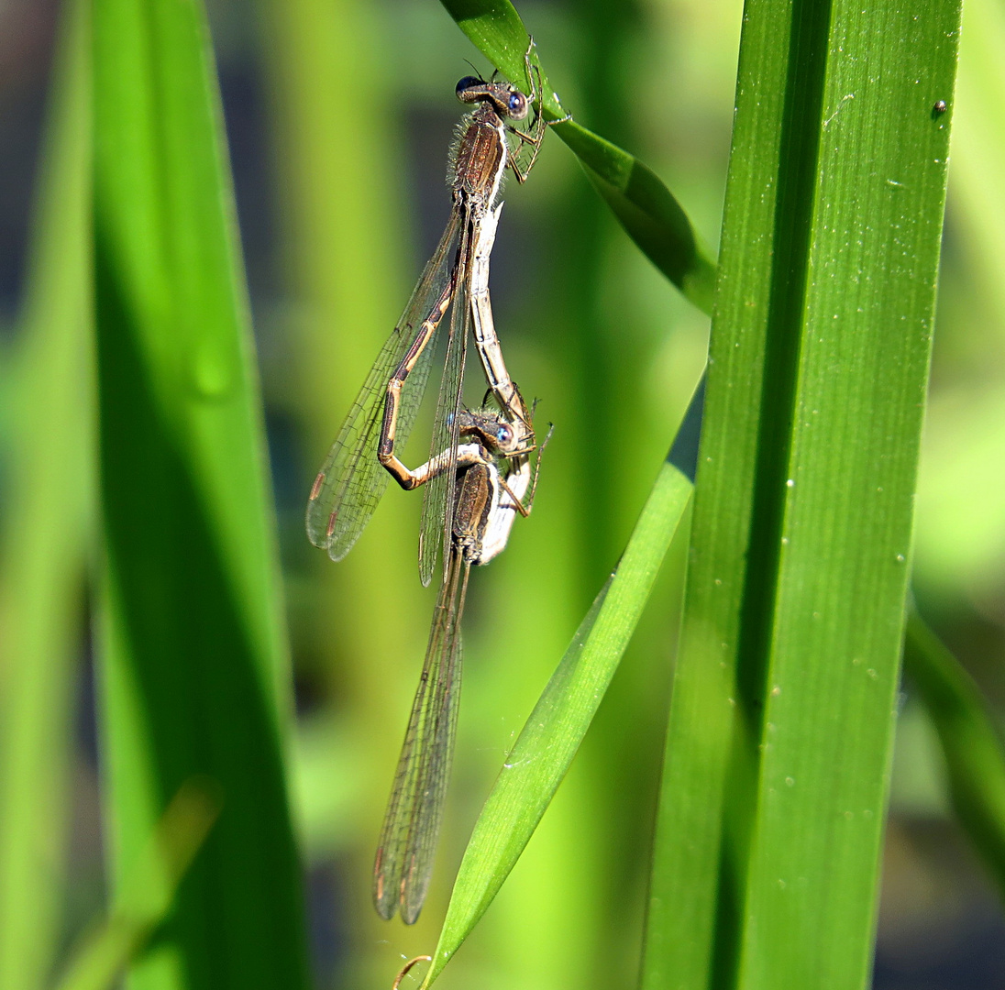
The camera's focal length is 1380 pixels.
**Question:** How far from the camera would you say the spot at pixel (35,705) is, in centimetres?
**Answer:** That's 7.8 cm.

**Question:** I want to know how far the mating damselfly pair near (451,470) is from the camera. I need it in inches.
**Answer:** Maybe 3.0 in.

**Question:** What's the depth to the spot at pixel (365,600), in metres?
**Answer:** Close to 0.101 m.

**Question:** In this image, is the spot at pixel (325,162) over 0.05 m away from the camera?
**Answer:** Yes.

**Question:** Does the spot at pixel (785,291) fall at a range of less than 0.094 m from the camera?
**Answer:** Yes.

